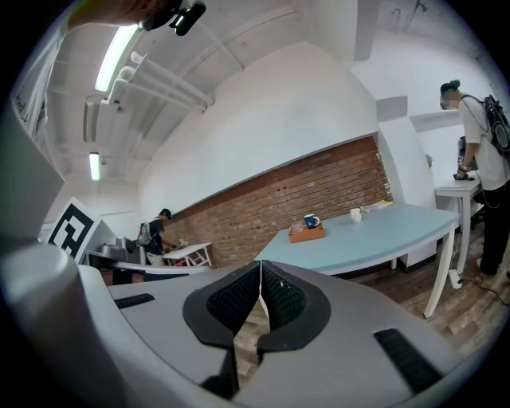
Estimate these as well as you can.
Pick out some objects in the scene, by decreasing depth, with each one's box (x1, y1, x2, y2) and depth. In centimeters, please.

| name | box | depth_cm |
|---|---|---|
| white table | [163, 243, 212, 266] | 161.0 |
| dark blue mug | [304, 214, 320, 229] | 76.1 |
| orange box | [288, 224, 326, 243] | 72.8 |
| white mug | [350, 208, 362, 223] | 70.5 |

